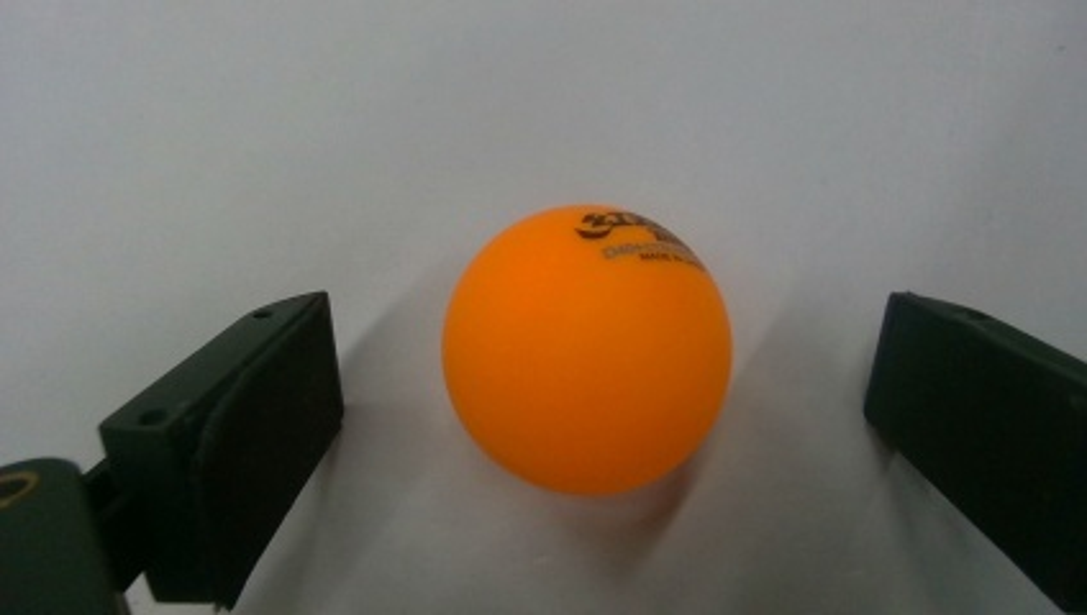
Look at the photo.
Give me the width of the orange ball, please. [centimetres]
About 3.8 cm.
